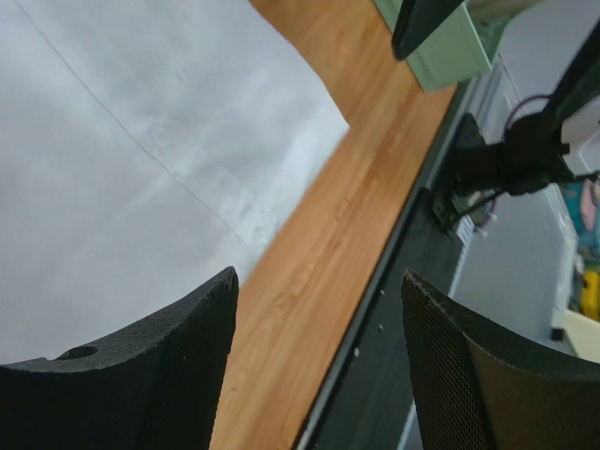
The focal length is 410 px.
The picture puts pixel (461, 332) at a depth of 86 mm.
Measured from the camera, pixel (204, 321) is 106 mm away.
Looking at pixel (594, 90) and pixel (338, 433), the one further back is pixel (338, 433).
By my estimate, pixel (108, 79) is 262 mm from the camera.
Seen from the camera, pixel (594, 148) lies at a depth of 410 mm.
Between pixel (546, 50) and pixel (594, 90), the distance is 610 mm.
